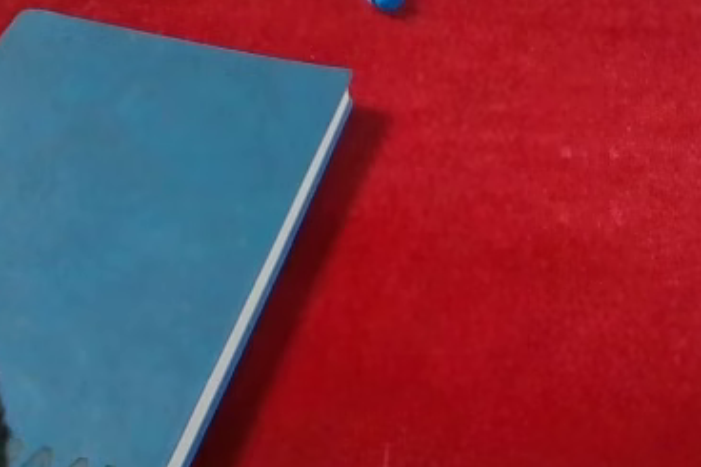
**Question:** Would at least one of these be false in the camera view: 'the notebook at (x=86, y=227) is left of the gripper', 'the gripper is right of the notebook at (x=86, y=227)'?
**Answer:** no

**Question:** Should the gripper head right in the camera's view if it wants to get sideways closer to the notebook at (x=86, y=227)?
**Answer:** no

